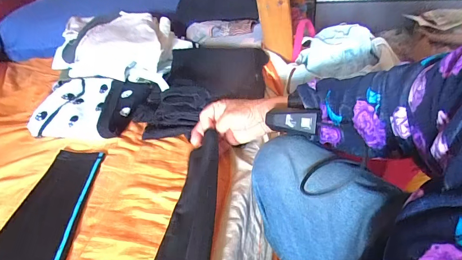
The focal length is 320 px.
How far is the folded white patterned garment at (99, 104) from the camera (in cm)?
67.5
